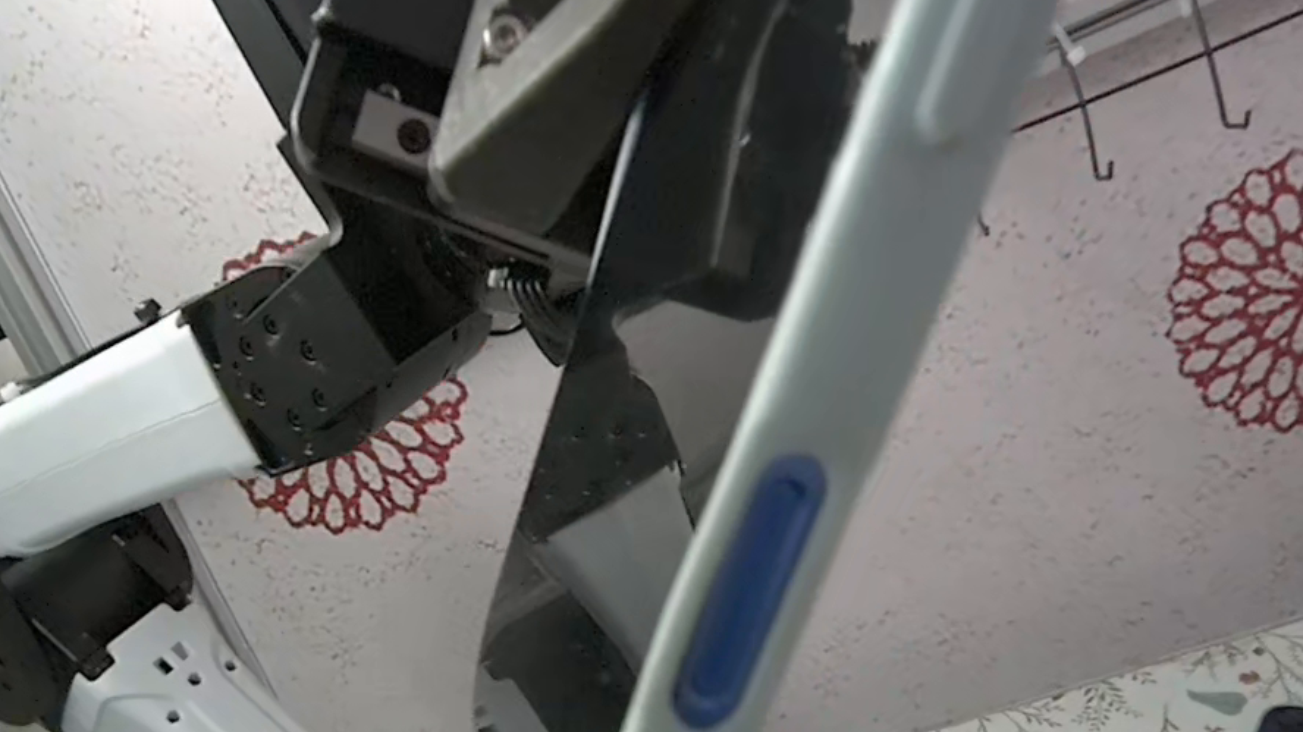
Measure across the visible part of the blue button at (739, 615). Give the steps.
Physical size ≈ 2.2 cm
Endpoints: (694, 728), (805, 455)
Apparent size = √((805 − 694)² + (728 − 455)²) = 295 px
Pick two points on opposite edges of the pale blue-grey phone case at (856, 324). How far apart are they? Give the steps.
Physical size ≈ 1.0 cm
Endpoints: (787, 296), (922, 352)
Apparent size = √((922 − 787)² + (352 − 296)²) = 146 px
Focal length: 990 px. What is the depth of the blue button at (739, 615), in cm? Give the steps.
Depth = focal length × physical size / apparent size = 990 × 2.2 / 295 = 7.4 cm
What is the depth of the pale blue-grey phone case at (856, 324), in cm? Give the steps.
Depth = focal length × physical size / apparent size = 990 × 1.0 / 146 = 6.8 cm
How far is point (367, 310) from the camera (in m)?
0.268
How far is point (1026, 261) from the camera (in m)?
0.634
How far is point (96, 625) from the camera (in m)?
0.426
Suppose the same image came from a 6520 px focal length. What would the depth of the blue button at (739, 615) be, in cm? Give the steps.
Depth = focal length × physical size / apparent size = 6520 × 2.2 / 295 = 48.6 cm
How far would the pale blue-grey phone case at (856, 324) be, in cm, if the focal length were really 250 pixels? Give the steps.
Depth = focal length × physical size / apparent size = 250 × 1.0 / 146 = 1.7 cm
